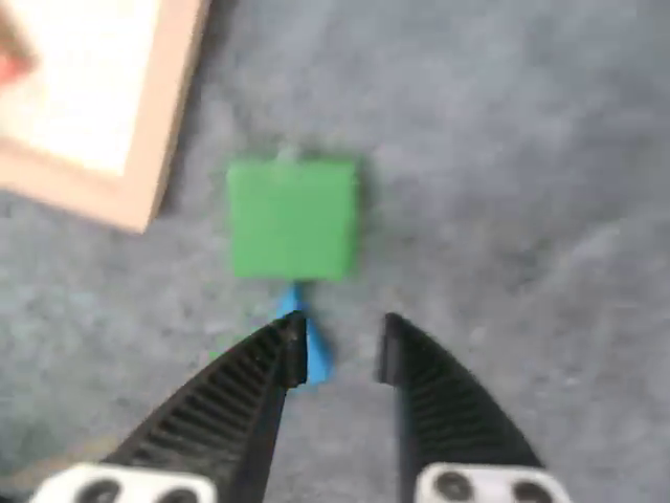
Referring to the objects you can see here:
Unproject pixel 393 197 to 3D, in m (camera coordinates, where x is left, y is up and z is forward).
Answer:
(-0.019, 0.015, 0.142)

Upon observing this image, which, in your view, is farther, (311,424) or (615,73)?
(311,424)

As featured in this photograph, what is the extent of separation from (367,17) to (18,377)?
0.559 feet

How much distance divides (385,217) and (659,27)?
87 mm

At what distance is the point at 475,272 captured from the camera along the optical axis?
0.152 m

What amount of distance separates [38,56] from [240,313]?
9.3cm

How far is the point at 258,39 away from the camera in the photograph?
4.96 inches

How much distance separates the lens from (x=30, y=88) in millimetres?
130

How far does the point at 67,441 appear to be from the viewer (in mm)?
186

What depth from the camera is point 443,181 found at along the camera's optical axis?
14.0 cm

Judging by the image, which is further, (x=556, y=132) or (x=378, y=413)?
(x=378, y=413)

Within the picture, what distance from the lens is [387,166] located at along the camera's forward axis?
0.138 meters

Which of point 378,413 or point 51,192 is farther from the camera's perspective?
point 378,413

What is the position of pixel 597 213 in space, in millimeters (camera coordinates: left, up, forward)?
(-80, 10, 143)

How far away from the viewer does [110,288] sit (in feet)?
0.516

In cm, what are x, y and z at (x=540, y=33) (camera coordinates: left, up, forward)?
(-5.5, 5.5, 12.4)

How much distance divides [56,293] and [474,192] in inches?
5.45

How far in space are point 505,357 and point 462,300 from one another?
1.12 inches

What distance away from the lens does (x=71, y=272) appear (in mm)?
155

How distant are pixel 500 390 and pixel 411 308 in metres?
0.047

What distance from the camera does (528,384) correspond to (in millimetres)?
169
